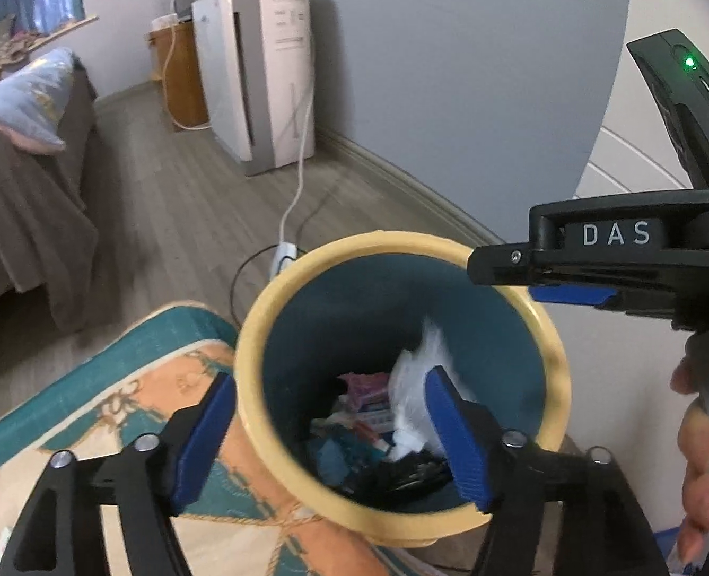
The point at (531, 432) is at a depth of 205 millimetres.
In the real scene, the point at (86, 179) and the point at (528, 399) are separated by 1501 millimetres, point to point.
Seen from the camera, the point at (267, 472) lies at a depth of 184 millimetres.
